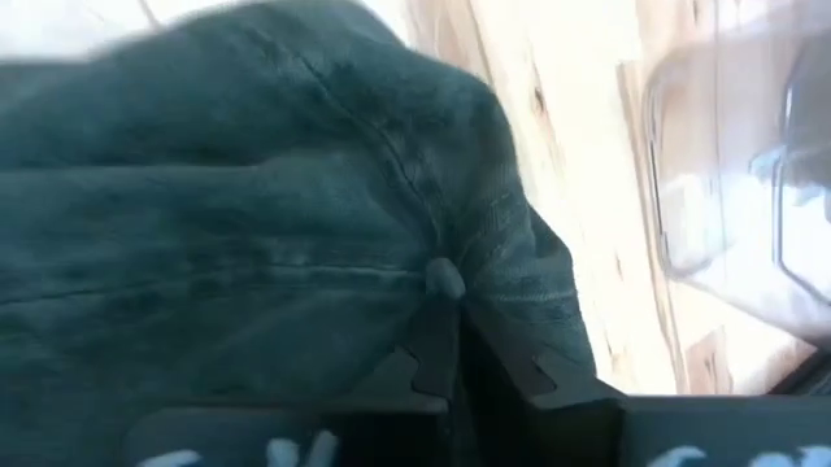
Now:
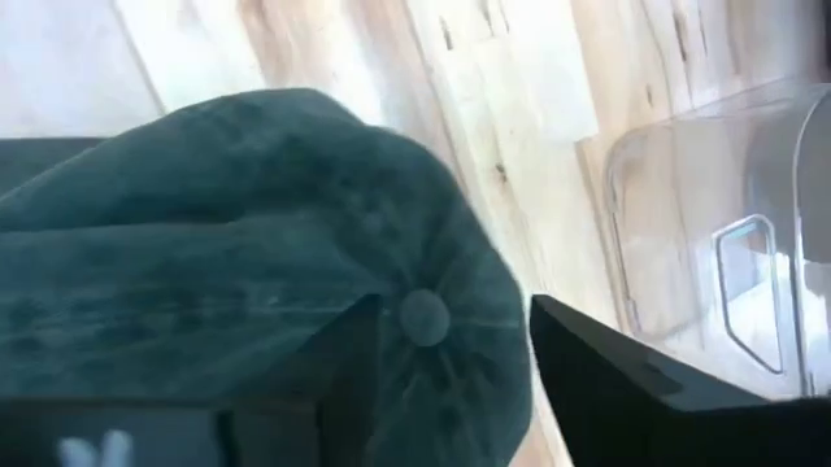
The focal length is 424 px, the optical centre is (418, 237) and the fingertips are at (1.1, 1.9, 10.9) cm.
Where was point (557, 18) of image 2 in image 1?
out of view
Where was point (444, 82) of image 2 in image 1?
[480, 2]
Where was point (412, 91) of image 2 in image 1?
[446, 10]
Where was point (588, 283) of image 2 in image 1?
[622, 220]
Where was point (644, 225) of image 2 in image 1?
[681, 157]
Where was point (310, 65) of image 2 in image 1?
out of view
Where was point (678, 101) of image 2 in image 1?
[724, 15]
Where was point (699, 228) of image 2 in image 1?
[734, 160]
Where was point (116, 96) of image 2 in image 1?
[102, 11]
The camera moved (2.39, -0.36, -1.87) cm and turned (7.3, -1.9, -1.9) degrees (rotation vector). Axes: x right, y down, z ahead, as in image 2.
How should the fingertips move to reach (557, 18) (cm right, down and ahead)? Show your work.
Match in image 1: out of view, so can't triangulate
Estimated depth: about 23.9 cm
Right of the camera: about 7.9 cm
Down from the camera: about -12.5 cm
Offset = (right, down, depth) - fingertips = (7.9, -12.5, 23.9) - (1.1, 1.9, 10.9) = (6.8, -14.4, 13.0) cm
Is that point where the fingertips would close? no
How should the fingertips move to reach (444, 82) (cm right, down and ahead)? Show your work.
Match in image 1: (480, 2)
Lens distortion: small
Corrected for the turn = (480, 2) rotated by (-7.3, 1.9, 1.9) degrees = (497, 69)
Parallax in x = 497 - 444 = 53 px
Pixels from centre = 497 - 418 = 79 px
Depth = (focal length * move right - pixels from centre * move ahead) / parallax = (424 * 2.39 - 79 * (-1.87)) / 53 = (1013.36 - (-147.73)) / 53 = 1161.09 / 53 = 21.9 cm
Right of the camera = (x - centre x) * depth / focal length = (444 - 418) * 21.9 / 424 = 1.3 cm
Down from the camera = (y - centre y) * depth / focal length = (82 - 237) * 21.9 / 424 = -8.0 cm
Offset = (right, down, depth) - fingertips = (1.3, -8.0, 21.9) - (1.1, 1.9, 10.9) = (0.2, -9.9, 11.0) cm
Is that point where the fingertips would close? no
